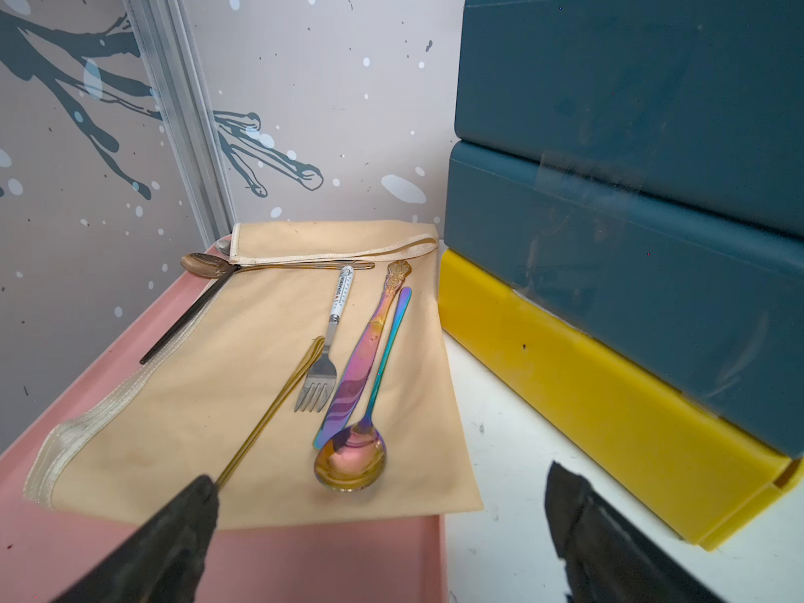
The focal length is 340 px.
Going by the hand-eye camera, the hand must shift toward the pink tray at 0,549 down.
The axial distance from the jaws to the pink tray is four centimetres.
The lateral move that lines the hand up with the beige cloth at 165,432 is fourteen centimetres left.
Measured left/right from the fingertips, the pink tray sits twenty centimetres left.
